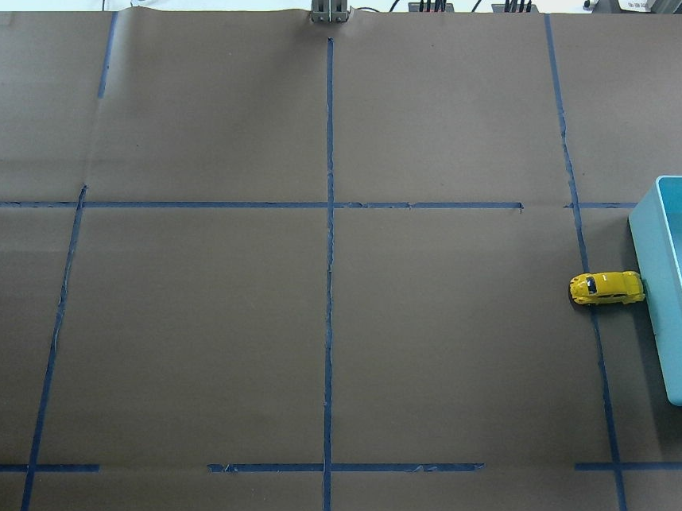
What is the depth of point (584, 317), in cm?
83.4
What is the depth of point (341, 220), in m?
0.889
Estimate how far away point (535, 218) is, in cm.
89.4
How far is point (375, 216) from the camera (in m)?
0.894
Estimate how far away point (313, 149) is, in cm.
93.4
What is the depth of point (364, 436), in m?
0.772
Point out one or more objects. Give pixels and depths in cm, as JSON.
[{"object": "yellow beetle toy car", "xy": [594, 288], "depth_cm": 81.1}, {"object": "aluminium frame post", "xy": [328, 3], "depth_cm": 99.3}]
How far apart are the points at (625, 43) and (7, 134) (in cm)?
110.5
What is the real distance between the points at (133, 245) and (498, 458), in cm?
62.6
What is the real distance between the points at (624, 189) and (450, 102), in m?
0.323
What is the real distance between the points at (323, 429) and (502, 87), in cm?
66.1
